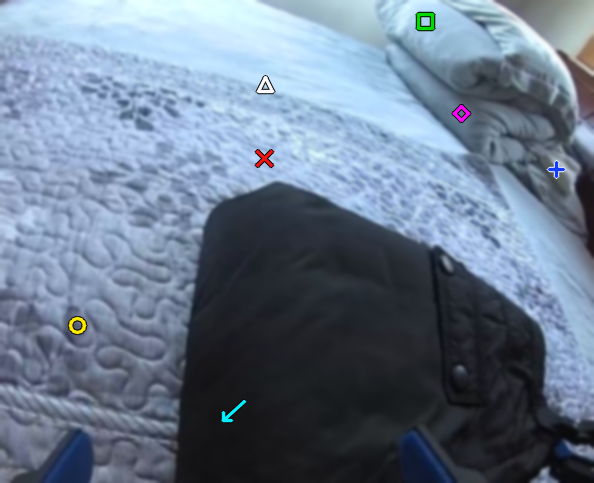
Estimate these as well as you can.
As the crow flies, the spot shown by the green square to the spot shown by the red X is 1.022 m.
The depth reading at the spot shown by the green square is 1.097 m.
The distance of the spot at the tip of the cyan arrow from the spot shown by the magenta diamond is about 1.098 m.
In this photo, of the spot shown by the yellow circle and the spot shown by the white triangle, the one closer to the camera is the spot shown by the yellow circle.
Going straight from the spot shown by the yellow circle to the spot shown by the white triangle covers 0.620 m.
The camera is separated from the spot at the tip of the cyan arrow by 0.174 m.
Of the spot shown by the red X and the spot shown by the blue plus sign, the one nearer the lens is the spot shown by the red X.
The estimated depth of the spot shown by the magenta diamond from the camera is 1.013 m.
